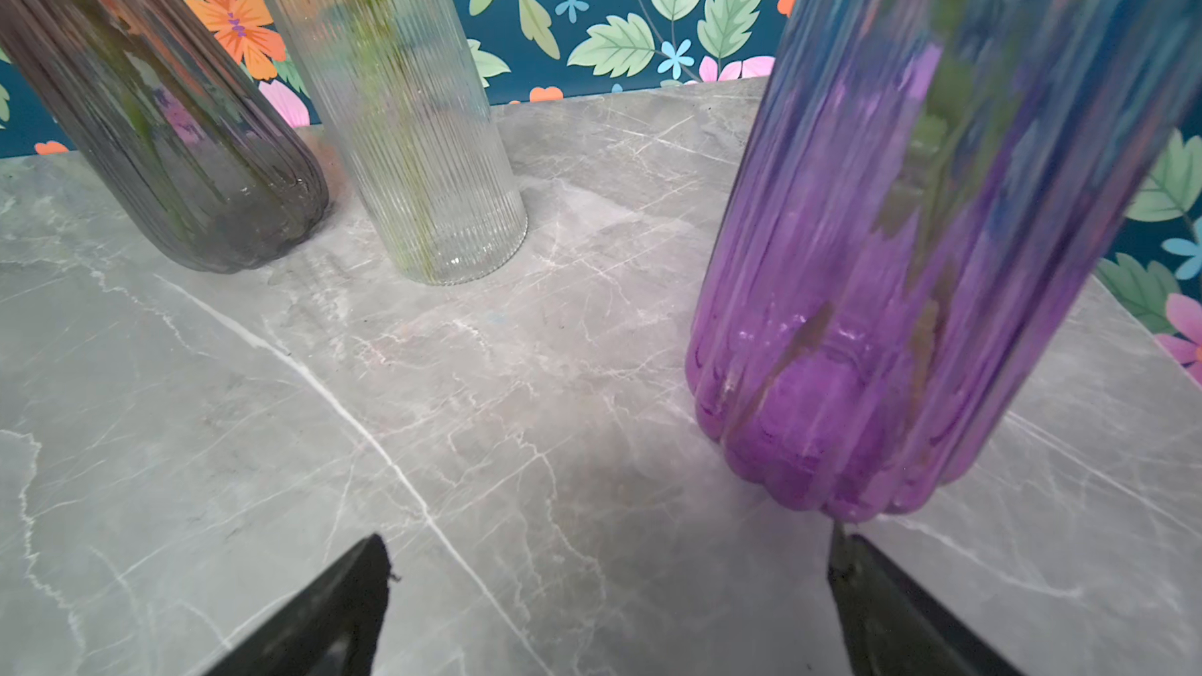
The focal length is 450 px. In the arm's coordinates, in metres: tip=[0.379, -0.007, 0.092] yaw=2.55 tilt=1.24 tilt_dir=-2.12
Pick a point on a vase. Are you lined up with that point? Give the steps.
Vase: pixel (210, 173)
Where the gripper would land if it went straight down: (628, 636)
Error right in the picture: about -0.219 m
Error up in the picture: about 0.190 m
Picture right, in the arm's axes = (cos(yaw), sin(yaw)) = (cos(2.55), sin(2.55)) = (-0.830, 0.558)
Picture up, in the arm's axes = (-sin(yaw), cos(yaw)) = (-0.558, -0.830)
Move = error right * picture right + error up * picture up = -0.219 * (-0.830, 0.558) + 0.190 * (-0.558, -0.830) = (0.076, -0.280) m
Target = tip + move = (0.379, -0.007) + (0.076, -0.280) = (0.455, -0.287) m
Distance to move = sqrt(0.076^2 + (-0.280)^2) = 0.290 m
Lined up (within 0.02 m)? 0.290 >= 0.02, so no
